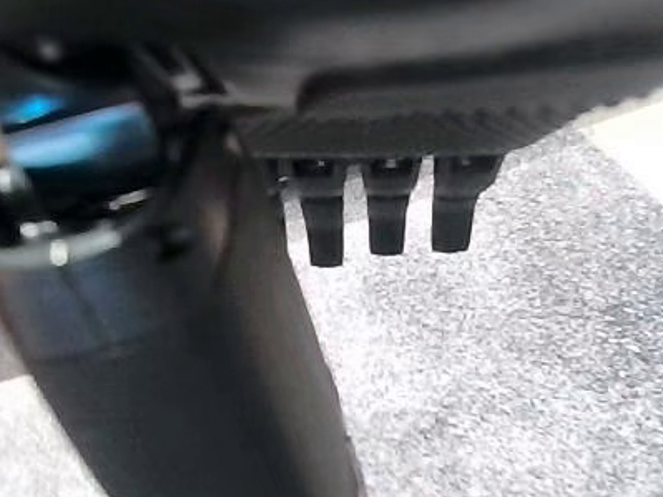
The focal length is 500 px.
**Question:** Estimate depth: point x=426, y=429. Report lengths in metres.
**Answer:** I'd say 0.42m.

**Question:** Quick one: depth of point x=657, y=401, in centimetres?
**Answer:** Close to 40cm.

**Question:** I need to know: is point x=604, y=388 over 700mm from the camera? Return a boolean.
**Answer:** False

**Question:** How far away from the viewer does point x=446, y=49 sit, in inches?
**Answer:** Looks like 2in.

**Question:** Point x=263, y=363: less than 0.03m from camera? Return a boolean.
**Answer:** False

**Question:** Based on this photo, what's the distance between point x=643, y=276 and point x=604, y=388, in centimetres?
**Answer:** 13cm or so.

